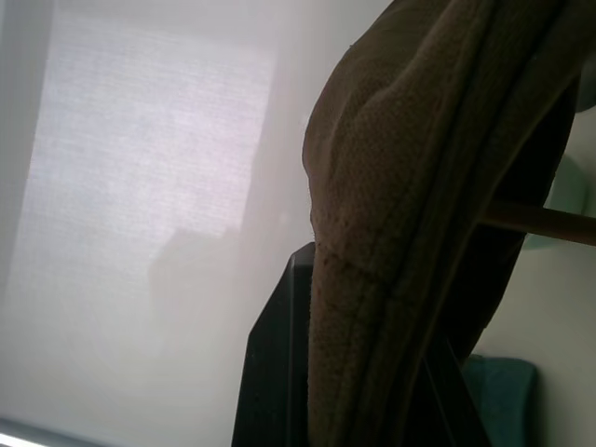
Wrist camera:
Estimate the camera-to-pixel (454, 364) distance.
68 mm.
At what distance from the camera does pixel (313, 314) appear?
61 mm.
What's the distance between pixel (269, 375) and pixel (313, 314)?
13 mm.
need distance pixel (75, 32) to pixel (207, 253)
431 mm.
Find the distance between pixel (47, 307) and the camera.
680 mm.
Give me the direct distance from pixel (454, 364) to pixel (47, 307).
799 mm.
